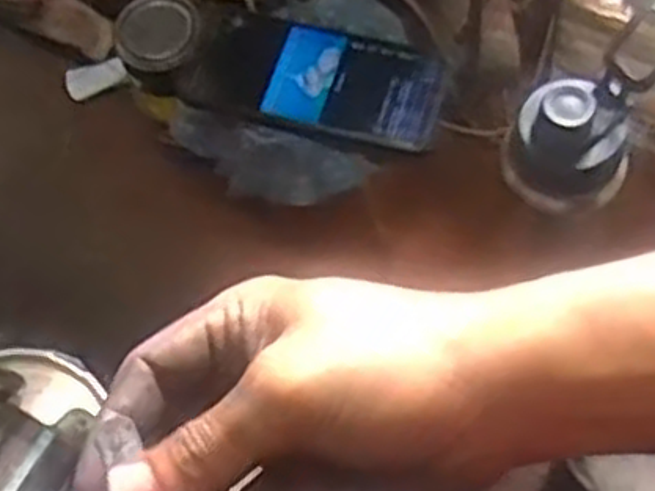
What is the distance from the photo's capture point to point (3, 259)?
0.880 meters

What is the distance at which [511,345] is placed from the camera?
0.298m

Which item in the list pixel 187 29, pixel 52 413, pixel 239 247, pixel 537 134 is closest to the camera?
pixel 52 413

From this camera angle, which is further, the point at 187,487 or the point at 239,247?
the point at 239,247

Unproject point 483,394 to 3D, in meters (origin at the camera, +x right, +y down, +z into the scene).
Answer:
(0.045, 0.043, 0.297)

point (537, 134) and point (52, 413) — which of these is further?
point (537, 134)

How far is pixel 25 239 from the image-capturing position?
0.891 m

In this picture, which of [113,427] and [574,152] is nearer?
[113,427]

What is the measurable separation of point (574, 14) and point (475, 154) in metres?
0.141

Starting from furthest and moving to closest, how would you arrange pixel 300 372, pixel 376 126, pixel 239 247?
pixel 239 247
pixel 376 126
pixel 300 372

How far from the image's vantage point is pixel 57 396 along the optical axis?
401mm

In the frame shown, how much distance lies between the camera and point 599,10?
2.513 feet

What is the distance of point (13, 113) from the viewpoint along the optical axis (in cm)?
95.1

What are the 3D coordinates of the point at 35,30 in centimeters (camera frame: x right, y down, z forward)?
(-27.5, -20.1, 98.2)

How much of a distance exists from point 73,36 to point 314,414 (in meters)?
0.759

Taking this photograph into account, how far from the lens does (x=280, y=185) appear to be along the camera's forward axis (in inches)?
27.81

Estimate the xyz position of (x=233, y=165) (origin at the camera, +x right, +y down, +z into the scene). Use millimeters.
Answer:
(-67, -56, 734)

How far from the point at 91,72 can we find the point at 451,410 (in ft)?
2.403

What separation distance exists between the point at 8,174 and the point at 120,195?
10.5cm

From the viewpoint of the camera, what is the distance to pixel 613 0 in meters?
0.763

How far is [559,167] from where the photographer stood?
0.604 m

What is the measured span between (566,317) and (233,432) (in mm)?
104

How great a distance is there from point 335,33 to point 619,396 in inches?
17.60
